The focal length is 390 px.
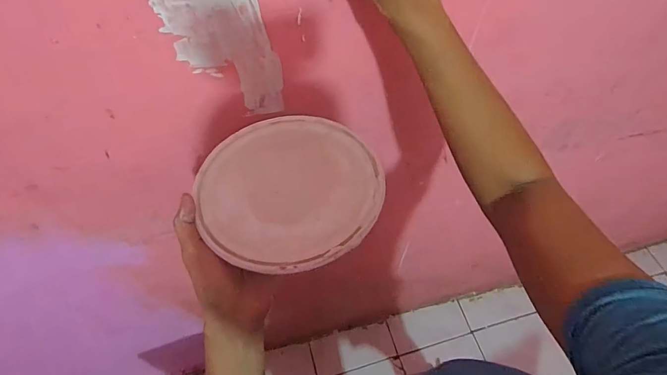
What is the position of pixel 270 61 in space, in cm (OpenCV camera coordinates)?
(-7.1, -14.1, 43.4)

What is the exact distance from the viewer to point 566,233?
32.0 centimetres

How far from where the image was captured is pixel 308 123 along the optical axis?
41.9 cm

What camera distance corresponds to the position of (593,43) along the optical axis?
632mm

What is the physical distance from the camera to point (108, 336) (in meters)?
1.37

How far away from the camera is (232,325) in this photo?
0.33 m

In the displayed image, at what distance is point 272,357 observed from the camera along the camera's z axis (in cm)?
139.9

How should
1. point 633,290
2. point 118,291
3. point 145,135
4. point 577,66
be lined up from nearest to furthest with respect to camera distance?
point 633,290
point 145,135
point 577,66
point 118,291

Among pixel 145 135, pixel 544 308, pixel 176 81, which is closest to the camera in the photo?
pixel 544 308

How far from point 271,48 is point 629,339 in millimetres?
391

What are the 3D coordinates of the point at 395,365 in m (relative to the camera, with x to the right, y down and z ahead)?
(0.229, 0.658, 1.429)

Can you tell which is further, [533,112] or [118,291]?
[118,291]

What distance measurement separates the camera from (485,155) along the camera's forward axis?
374mm

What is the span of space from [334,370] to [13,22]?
1389 millimetres

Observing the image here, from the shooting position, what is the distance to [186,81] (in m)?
0.43

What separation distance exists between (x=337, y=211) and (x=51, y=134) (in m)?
0.34

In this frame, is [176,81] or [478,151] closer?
[478,151]

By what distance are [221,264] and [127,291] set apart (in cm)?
119.5

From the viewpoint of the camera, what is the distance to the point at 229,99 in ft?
1.52

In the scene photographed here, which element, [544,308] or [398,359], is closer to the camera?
[544,308]

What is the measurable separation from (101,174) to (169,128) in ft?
0.39

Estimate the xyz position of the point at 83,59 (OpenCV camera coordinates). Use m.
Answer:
(-0.243, -0.125, 0.377)

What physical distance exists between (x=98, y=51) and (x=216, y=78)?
4.46 inches
